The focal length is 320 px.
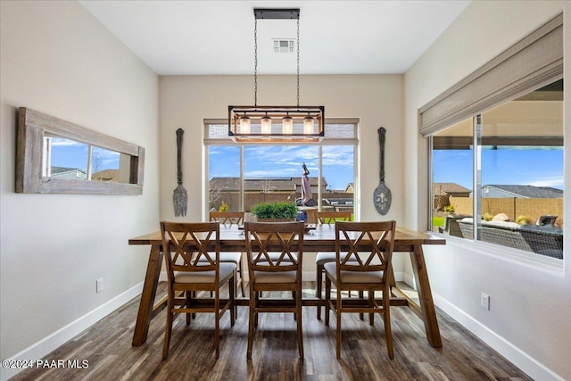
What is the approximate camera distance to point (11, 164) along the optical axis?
2.12 m

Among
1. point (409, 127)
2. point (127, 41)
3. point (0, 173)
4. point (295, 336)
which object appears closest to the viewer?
point (0, 173)

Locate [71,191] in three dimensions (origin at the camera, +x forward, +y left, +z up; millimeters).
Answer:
(2635, 1769, -7)

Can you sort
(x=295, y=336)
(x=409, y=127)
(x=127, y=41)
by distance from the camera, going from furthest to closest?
1. (x=409, y=127)
2. (x=127, y=41)
3. (x=295, y=336)

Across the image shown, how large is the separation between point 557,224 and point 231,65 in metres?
3.69

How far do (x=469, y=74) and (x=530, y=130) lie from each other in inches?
32.5

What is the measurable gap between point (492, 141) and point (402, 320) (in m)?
1.80

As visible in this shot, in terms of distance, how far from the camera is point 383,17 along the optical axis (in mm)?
3031

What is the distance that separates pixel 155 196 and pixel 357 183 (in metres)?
2.81

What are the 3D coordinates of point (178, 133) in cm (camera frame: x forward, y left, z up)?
(443, 148, 79)

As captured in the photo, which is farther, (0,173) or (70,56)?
(70,56)

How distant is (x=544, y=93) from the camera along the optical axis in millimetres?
2139

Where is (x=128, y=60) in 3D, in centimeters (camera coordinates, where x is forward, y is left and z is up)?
(364, 180, 149)

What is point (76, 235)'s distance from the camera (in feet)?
8.99

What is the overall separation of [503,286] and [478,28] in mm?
2114

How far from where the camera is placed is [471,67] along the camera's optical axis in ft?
9.21

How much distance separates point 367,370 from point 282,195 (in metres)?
2.79

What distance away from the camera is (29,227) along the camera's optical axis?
2266 mm

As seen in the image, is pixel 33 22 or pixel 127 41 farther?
pixel 127 41

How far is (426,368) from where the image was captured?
219 centimetres

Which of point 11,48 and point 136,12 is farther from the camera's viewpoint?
point 136,12

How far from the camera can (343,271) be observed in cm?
250

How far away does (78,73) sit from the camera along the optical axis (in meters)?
2.79
